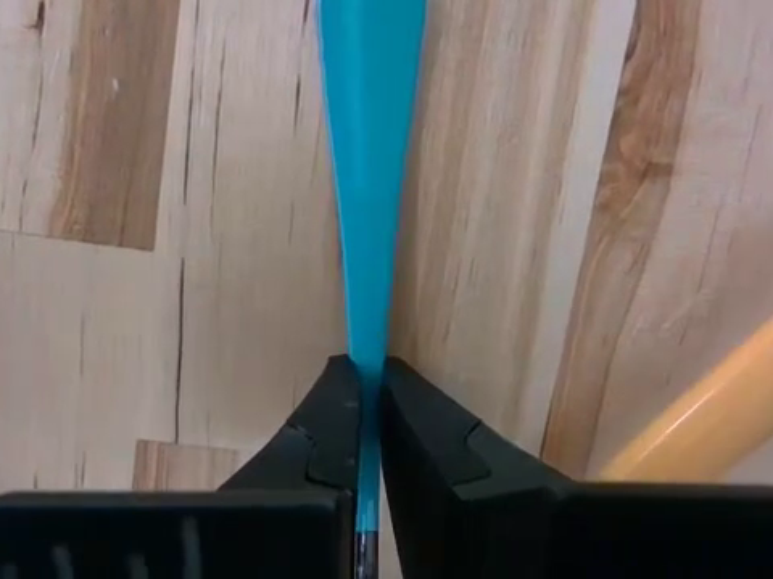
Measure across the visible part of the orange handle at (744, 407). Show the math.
Actual size ≈ 1.9 cm
Opposite edges: (713, 371), (769, 435)
Size in the image = √((769 − 713)² + (435 − 371)²) = 85 px
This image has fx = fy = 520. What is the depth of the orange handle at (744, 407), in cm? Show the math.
Distance = focal length × actual size ÷ size in the image = 520 × 1.9 ÷ 85 = 11.6 cm
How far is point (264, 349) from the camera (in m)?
0.10
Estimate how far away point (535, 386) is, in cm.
11.1
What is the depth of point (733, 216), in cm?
10.7
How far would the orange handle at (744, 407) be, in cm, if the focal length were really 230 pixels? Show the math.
Distance = focal length × actual size ÷ size in the image = 230 × 1.9 ÷ 85 = 5.1 cm
